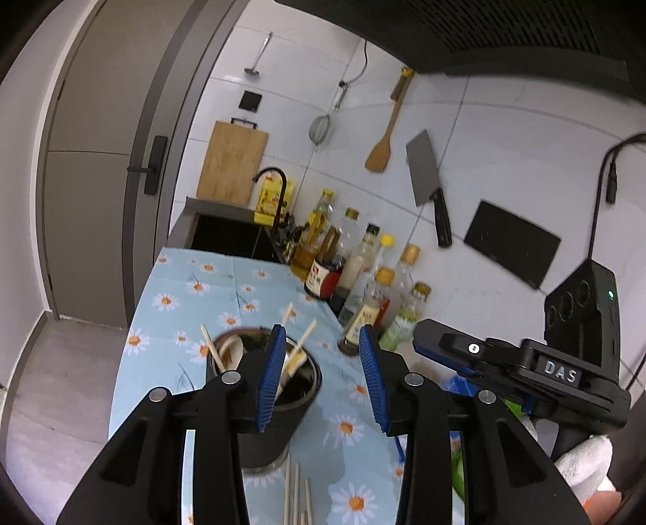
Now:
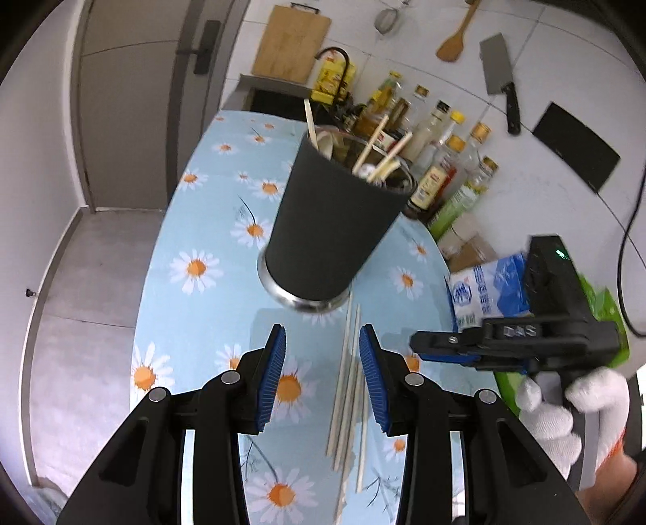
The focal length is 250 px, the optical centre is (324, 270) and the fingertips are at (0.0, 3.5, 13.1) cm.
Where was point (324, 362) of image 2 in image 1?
[268, 517]
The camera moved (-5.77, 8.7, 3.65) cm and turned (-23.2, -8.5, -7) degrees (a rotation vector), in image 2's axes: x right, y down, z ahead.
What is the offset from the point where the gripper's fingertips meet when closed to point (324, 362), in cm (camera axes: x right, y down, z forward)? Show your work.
Same point in image 1: (268, 517)
Lens distortion: too large to triangulate
Depth by eye ≈ 24.3 cm
Right of the camera ≈ 0.0 cm
Down from the camera ≈ 9.5 cm
From the fingertips = (right, down, depth) − fingertips = (0.0, 9.5, 24.3) − (0.0, 3.5, 13.1) = (0.0, 6.0, 11.2) cm
Between the fingers? no
